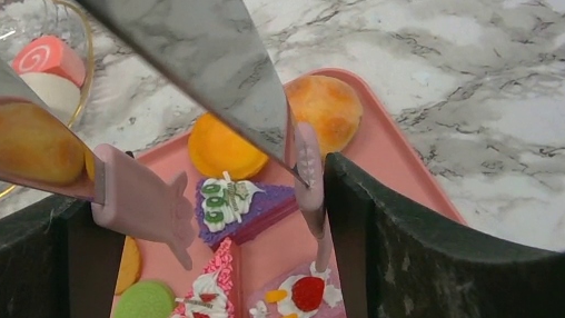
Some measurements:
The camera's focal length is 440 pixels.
Question: I want a half-size crop that includes the part of the pink tray at (380, 149). Which half do I discard, right or left?
Answer: left

Question: In a left-to-right mirrored copy of this picture, which half holds the part of the pink tray at (380, 149): right or left?
Answer: left

